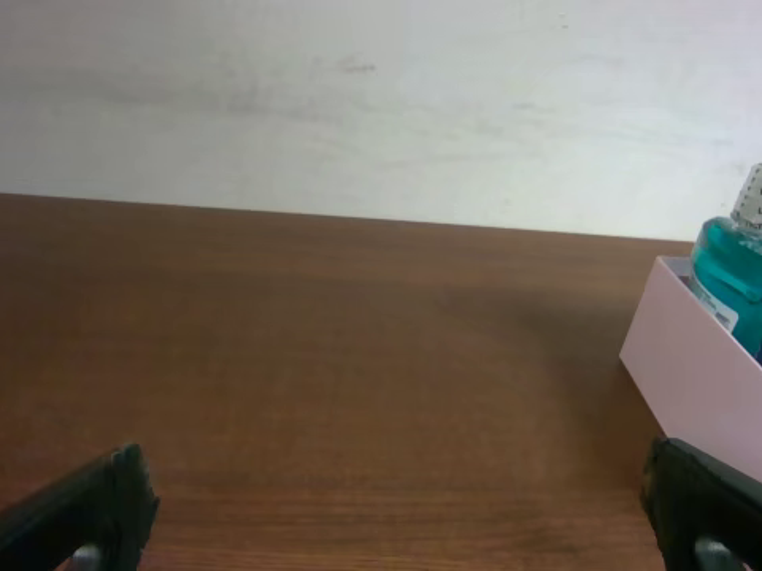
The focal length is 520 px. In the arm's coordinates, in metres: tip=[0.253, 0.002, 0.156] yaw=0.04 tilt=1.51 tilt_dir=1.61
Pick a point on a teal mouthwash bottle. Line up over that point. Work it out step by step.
Teal mouthwash bottle: pixel (746, 268)
Going straight down, the gripper lands: below the picture
Offset right in the picture ~ 0.206 m
Offset up in the picture ~ 0.201 m
Picture right, in the arm's axes = (cos(yaw), sin(yaw)) = (cos(0.04), sin(0.04)) = (0.999, 0.040)
Picture up, in the arm's axes = (-sin(yaw), cos(yaw)) = (-0.040, 0.999)
Move = offset right * picture right + offset up * picture up = 0.206 * (0.999, 0.040) + 0.201 * (-0.040, 0.999) = (0.198, 0.209) m
Target = tip + move = (0.253, 0.002) + (0.198, 0.209) = (0.451, 0.211) m
Length of the move = sqrt(0.198**2 + 0.209**2) = 0.288 m
Lined up before moving (within 0.02 m)? 0.288 >= 0.02, so no
